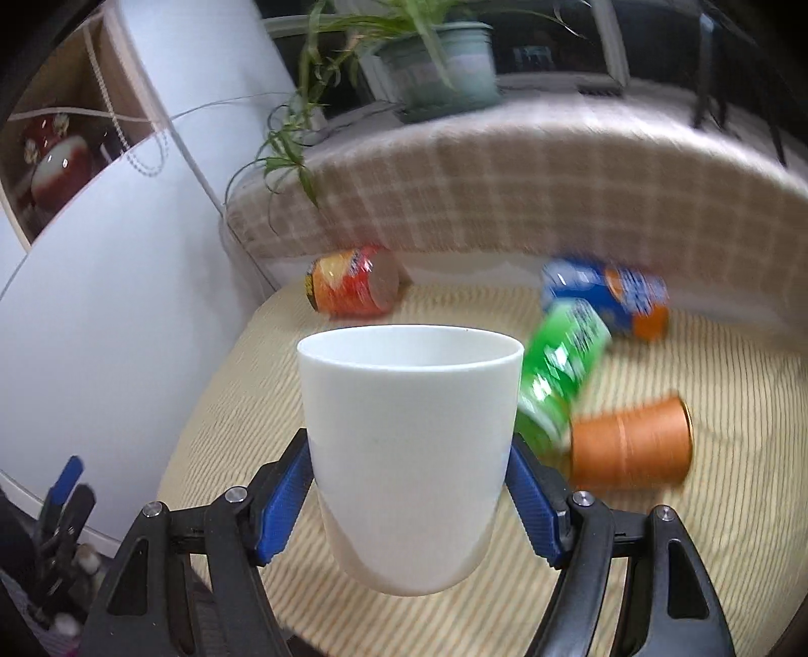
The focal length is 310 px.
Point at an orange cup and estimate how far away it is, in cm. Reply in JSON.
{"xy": [630, 445], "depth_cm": 15.6}
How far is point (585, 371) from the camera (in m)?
0.215
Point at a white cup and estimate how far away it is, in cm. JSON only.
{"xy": [409, 455], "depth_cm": 7.4}
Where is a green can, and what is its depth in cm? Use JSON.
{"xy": [561, 374], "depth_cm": 20.8}
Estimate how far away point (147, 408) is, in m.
0.389
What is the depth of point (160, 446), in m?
0.412
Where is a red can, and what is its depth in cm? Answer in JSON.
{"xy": [353, 288], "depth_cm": 36.8}
